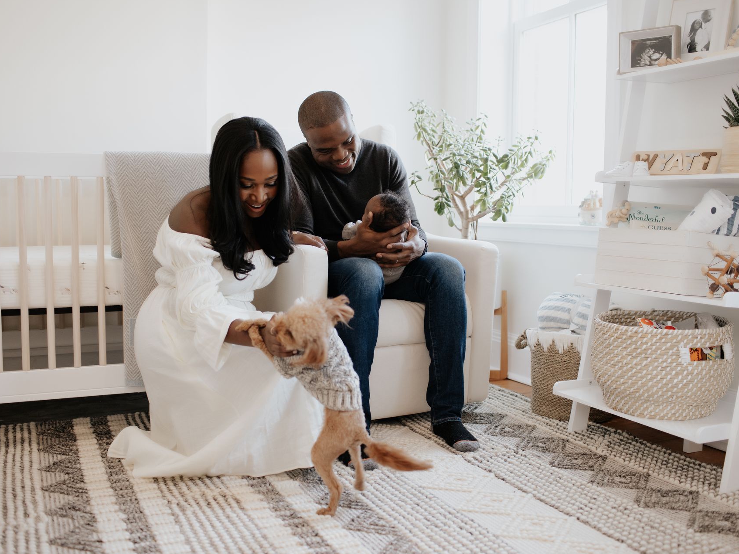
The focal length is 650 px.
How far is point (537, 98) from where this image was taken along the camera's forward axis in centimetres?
295

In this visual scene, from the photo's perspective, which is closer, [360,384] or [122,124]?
[360,384]

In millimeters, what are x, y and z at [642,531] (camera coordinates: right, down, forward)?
(545, 508, 1294)

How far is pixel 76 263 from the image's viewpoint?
1.80m

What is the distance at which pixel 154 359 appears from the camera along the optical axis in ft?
5.11

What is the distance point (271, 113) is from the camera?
3007 millimetres

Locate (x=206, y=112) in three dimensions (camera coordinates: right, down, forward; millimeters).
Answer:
(-729, -733, 2874)

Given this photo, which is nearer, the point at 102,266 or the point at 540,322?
the point at 102,266

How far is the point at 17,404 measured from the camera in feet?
7.11

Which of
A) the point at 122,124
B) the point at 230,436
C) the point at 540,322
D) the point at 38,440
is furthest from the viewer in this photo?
the point at 122,124

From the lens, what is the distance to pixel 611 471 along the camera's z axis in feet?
5.30

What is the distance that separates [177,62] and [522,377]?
199 centimetres

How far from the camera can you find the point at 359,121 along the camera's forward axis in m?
3.24

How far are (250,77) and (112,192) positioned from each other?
1.32 meters

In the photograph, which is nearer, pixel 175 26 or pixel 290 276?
pixel 290 276

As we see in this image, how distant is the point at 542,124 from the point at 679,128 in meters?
1.01

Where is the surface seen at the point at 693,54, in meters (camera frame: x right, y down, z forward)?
(0.89, -0.62, 1.79)

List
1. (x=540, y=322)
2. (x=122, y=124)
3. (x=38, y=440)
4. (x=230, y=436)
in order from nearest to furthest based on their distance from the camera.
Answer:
(x=230, y=436) < (x=38, y=440) < (x=540, y=322) < (x=122, y=124)

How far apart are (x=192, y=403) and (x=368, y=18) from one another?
2340 millimetres

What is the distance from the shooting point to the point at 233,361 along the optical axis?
1.50 metres

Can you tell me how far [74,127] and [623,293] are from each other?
7.39 feet

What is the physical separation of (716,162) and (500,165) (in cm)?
104

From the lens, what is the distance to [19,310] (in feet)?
6.50
